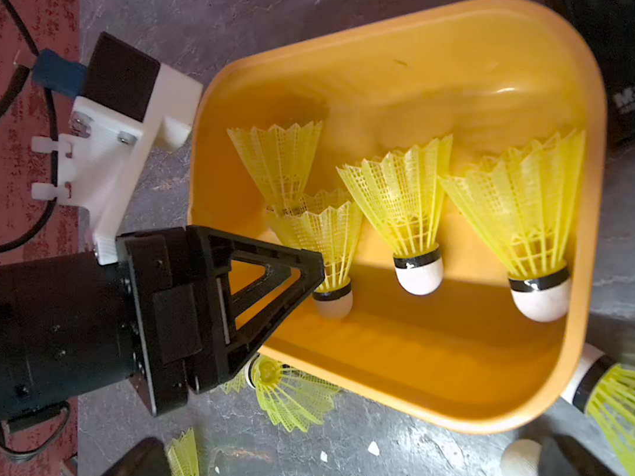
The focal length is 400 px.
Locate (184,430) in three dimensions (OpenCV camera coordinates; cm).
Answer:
(-13.5, 18.5, 42.3)

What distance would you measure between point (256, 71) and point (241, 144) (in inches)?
1.73

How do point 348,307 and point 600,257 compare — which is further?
point 348,307

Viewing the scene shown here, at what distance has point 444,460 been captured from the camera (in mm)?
233

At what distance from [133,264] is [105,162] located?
61 mm

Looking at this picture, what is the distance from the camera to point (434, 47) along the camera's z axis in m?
0.182

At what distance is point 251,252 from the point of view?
0.196 metres

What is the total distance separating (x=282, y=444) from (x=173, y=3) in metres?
0.412

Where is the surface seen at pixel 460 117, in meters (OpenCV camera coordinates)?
(0.081, -0.064, 0.217)

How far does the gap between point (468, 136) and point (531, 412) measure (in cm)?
13.6

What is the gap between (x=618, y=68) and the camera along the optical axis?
14.3 centimetres

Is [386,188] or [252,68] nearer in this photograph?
[386,188]

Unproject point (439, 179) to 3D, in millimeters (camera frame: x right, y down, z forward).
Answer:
(63, -28, 197)

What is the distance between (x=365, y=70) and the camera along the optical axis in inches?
8.63

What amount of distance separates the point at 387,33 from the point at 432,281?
11.8 cm

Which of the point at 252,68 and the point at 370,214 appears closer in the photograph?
the point at 370,214

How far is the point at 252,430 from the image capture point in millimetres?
351

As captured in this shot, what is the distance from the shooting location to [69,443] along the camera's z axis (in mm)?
666

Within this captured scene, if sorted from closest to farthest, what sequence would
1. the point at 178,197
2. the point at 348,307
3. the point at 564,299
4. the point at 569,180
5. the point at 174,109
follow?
1. the point at 569,180
2. the point at 564,299
3. the point at 174,109
4. the point at 348,307
5. the point at 178,197

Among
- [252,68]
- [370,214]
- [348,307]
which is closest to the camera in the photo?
[370,214]

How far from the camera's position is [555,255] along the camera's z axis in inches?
6.45

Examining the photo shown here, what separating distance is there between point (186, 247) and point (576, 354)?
0.154 m

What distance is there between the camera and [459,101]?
21.7cm
